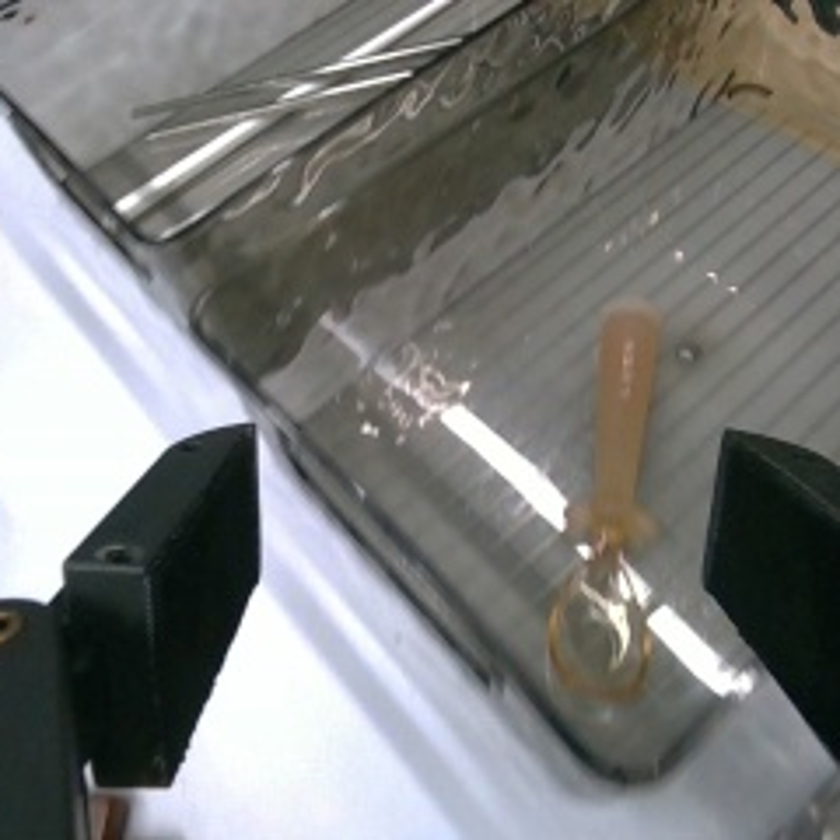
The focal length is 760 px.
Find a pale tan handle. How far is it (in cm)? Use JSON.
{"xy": [614, 519], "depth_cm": 23.2}
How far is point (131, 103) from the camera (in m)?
0.337
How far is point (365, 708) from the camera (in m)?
0.216
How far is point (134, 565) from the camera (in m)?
0.068
